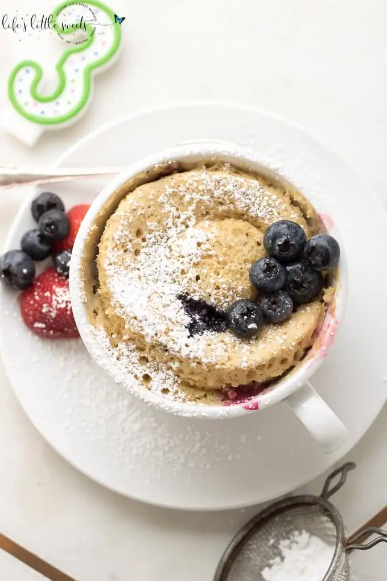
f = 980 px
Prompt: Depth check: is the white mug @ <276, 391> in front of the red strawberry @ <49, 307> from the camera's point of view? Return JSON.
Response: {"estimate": true}

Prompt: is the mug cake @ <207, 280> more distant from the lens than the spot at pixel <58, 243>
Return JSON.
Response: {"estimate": false}

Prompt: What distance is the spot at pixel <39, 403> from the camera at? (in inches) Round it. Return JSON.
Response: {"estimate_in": 15}

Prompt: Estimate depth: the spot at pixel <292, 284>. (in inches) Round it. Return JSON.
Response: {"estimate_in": 13}

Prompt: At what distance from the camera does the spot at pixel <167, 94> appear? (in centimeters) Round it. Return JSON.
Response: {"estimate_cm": 41}

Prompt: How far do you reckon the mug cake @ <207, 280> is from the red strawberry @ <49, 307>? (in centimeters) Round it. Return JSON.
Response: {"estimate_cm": 8}

